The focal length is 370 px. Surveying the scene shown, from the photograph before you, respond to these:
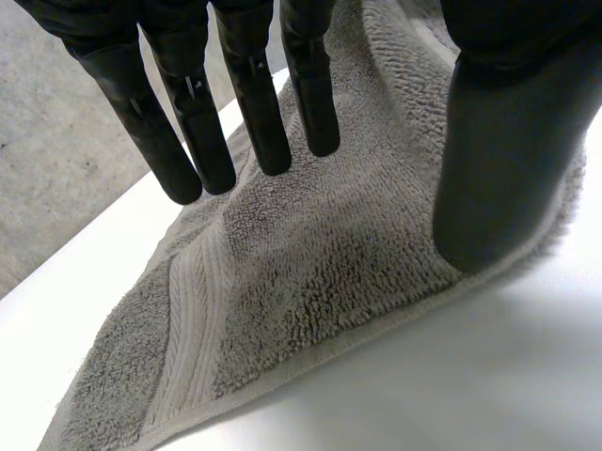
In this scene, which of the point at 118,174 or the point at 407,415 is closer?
the point at 407,415

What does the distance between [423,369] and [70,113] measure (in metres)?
0.706

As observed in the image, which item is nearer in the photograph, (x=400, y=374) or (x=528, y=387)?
(x=528, y=387)

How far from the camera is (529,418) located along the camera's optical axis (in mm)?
125

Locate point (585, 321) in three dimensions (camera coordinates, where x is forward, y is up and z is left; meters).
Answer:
(0.141, -0.036, -0.109)

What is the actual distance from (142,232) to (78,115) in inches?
12.66

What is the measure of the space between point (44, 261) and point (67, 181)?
5.42 inches

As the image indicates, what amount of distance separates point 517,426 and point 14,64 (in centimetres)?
77.0

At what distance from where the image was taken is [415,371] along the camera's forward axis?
15.5 cm

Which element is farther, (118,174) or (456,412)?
(118,174)

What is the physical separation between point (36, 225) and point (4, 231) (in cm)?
4.1

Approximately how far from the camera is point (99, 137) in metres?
0.664

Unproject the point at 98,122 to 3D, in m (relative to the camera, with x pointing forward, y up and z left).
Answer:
(0.665, 0.193, 0.369)

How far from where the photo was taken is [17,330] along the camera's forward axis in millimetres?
409

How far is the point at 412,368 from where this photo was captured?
0.512 feet

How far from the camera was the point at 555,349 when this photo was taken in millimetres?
138

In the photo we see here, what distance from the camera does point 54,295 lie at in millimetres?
440

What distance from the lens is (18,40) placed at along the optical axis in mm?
586

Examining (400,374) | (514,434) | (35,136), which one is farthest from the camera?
(35,136)

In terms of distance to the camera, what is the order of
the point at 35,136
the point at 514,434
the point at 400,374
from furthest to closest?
the point at 35,136, the point at 400,374, the point at 514,434

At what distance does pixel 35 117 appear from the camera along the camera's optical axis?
59.4 cm

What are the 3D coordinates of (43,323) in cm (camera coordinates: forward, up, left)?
(39.2, -10.2, 27.6)

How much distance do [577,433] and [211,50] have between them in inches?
36.68
